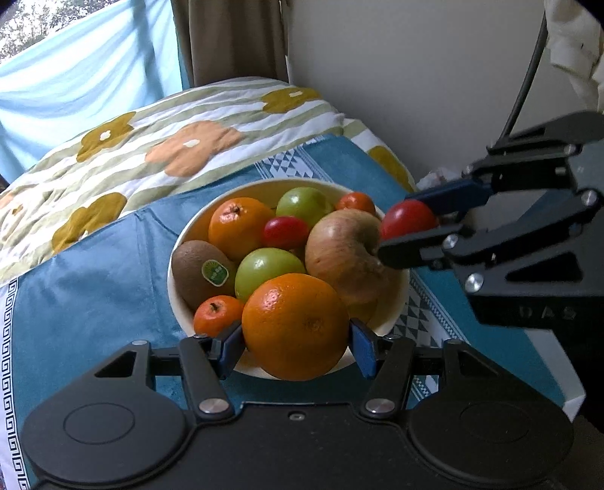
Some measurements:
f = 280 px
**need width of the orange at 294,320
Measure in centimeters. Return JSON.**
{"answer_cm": 5}

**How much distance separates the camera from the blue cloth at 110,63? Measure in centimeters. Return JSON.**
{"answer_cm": 89}

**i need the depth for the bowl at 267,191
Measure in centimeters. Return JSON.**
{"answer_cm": 29}

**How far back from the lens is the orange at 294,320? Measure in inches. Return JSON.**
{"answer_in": 5}

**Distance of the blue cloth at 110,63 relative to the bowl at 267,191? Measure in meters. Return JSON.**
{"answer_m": 1.40}

